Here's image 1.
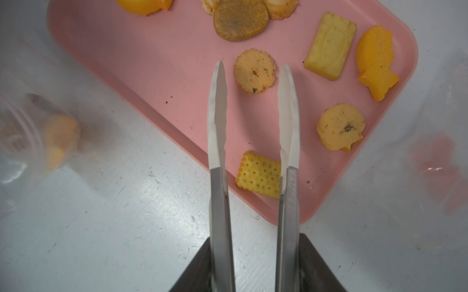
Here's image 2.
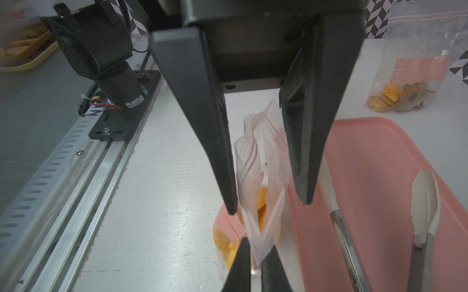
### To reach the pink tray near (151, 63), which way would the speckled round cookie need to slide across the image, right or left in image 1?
left

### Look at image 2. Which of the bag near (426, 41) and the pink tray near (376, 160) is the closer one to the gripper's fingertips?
the pink tray

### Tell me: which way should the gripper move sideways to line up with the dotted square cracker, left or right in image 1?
right

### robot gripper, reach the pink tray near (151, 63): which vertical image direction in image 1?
up

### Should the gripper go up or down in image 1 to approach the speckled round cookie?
up

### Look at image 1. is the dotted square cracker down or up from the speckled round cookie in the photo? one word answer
down

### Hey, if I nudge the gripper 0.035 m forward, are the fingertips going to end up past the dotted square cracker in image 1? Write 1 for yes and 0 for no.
0

